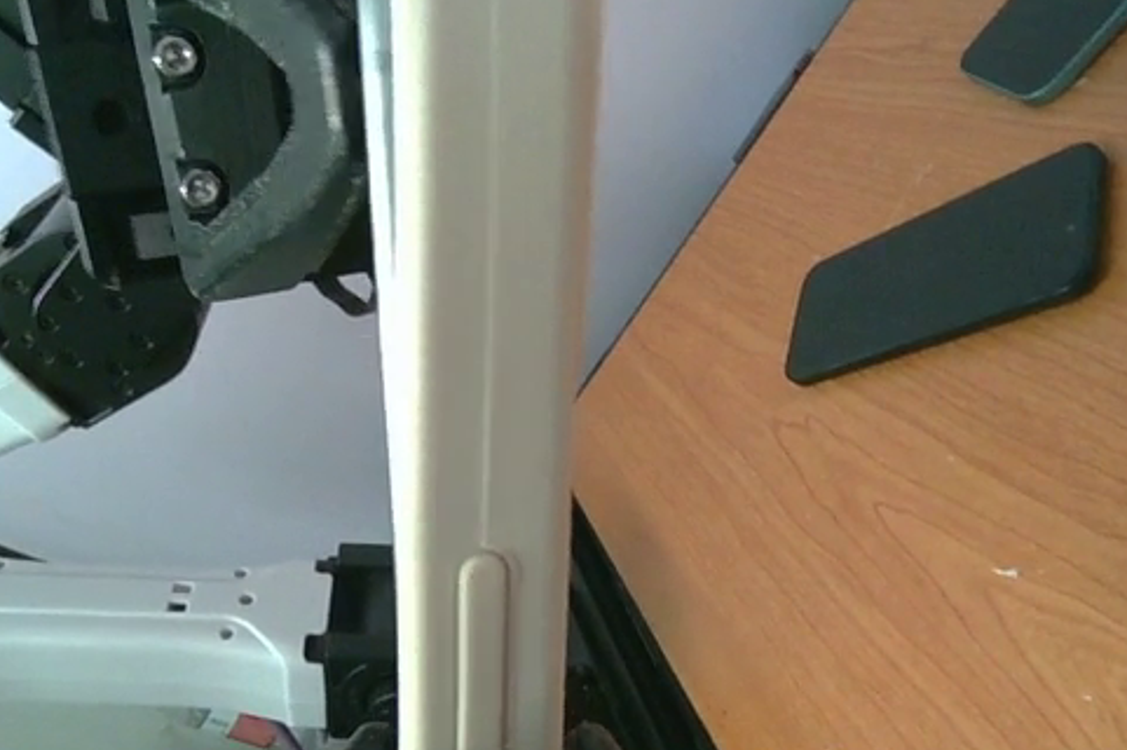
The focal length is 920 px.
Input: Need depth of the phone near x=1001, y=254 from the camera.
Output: 360 mm.
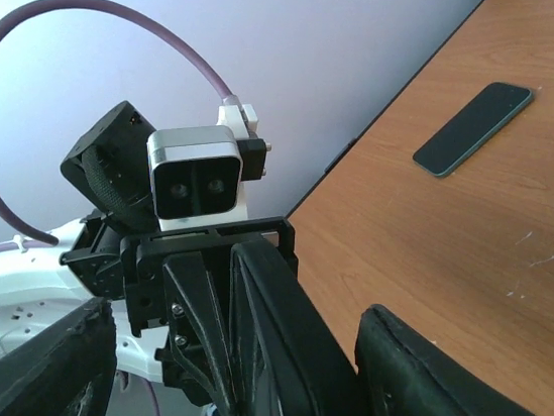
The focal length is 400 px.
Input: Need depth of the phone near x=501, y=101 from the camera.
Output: 492 mm.
